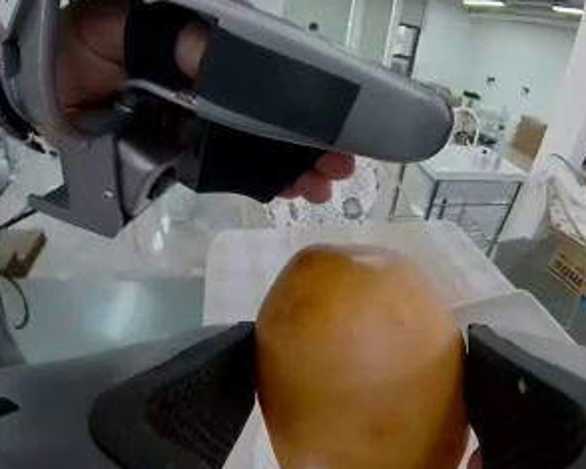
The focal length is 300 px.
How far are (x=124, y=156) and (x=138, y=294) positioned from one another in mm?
1482

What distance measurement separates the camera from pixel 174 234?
222.9cm

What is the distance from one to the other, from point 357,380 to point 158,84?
0.097 metres

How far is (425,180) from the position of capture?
1.573 meters

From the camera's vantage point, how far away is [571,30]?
285.4 cm

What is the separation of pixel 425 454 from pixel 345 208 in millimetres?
937

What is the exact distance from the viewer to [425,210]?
1.538 meters

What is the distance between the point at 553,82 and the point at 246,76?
6115mm

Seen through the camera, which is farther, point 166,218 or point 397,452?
point 166,218

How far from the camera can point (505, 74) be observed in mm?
4246

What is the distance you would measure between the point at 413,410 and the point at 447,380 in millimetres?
13

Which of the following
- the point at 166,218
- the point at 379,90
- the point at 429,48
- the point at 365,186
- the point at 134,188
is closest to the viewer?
the point at 379,90

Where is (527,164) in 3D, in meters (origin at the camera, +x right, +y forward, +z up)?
(3.579, 3.676, 0.983)

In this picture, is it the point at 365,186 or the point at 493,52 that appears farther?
the point at 493,52

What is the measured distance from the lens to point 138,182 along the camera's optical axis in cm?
9.8

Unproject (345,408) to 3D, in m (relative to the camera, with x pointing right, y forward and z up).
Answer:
(0.012, 0.073, -0.044)

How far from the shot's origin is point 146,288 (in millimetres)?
1422

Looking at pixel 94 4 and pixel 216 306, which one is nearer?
pixel 94 4

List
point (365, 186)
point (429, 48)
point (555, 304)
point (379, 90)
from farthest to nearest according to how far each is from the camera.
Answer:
point (429, 48) → point (555, 304) → point (365, 186) → point (379, 90)

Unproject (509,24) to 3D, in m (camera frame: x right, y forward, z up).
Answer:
(3.868, 3.759, 3.778)

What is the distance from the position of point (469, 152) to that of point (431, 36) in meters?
4.959

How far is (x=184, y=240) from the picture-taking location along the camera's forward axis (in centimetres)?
218.3

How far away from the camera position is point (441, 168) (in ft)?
4.526
